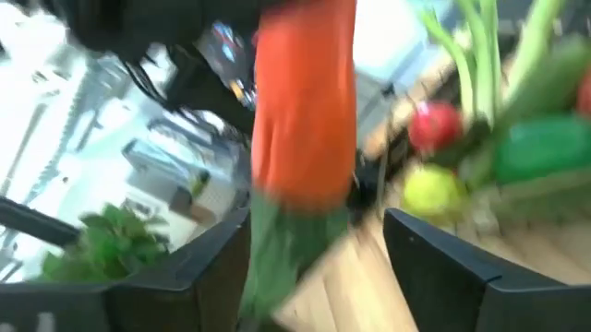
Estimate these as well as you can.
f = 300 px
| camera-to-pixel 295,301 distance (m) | 0.621 |
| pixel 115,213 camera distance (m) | 0.427 |
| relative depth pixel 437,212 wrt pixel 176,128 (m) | -3.967 |
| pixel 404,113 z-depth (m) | 0.639 |
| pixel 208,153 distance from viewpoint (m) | 4.653 |
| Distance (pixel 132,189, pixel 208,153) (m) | 1.172 |
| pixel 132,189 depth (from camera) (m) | 4.138 |
